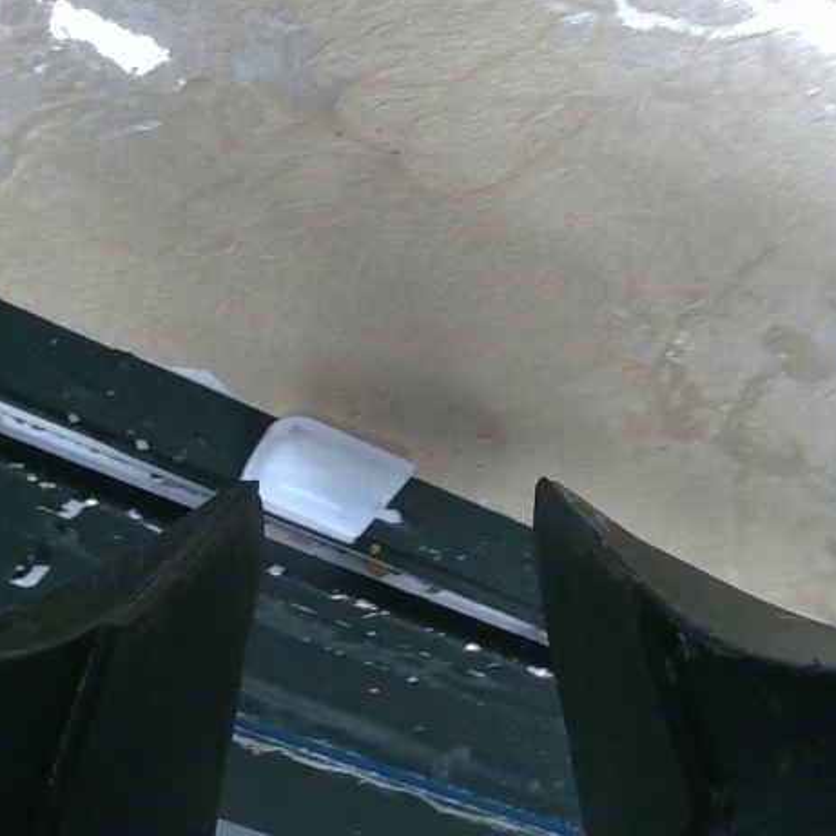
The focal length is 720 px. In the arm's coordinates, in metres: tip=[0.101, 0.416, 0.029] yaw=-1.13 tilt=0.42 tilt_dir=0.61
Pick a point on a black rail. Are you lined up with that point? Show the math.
Black rail: at (28, 492)
Where the gripper would land: (404, 449)
Error right in the picture ≈ -0.093 m
Error up in the picture ≈ -0.014 m
Picture right, in the arm's axes = (cos(yaw), sin(yaw)) = (cos(-1.13), sin(-1.13)) = (0.427, -0.904)
Picture up, in the arm's axes = (-sin(yaw), cos(yaw)) = (0.904, 0.427)
Move = error right * picture right + error up * picture up = -0.093 * (0.427, -0.904) + (-0.014) * (0.904, 0.427) = (-0.052, 0.078) m
Target = tip + move = (0.101, 0.416) + (-0.052, 0.078) = (0.049, 0.494) m
Length of the move = sqrt((-0.052)^2 + 0.078^2) = 0.094 m
Lined up (within 0.02 m)? 0.094 >= 0.02, so no
